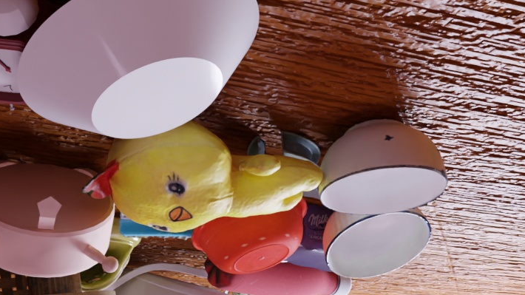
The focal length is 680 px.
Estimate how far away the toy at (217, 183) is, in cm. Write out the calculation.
Edge pixels: (114, 142), (297, 204)
True size ≈ 17.3 cm
Size in the image = √((297 − 114)² + (204 − 142)²) = 193 px
Distance = focal length × true size / size in the image = 680 × 17.3 / 193 = 61.0 cm
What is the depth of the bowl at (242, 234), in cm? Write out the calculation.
Edge pixels: (191, 239), (305, 211)
True size ≈ 12.6 cm
Size in the image = √((305 − 191)² + (239 − 211)²) = 117 px
Distance = focal length × true size / size in the image = 680 × 12.6 / 117 = 73.2 cm
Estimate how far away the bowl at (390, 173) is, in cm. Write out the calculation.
Edge pixels: (320, 168), (445, 169)
True size ≈ 11.5 cm
Size in the image = √((445 − 320)² + (169 − 168)²) = 125 px
Distance = focal length × true size / size in the image = 680 × 11.5 / 125 = 62.6 cm
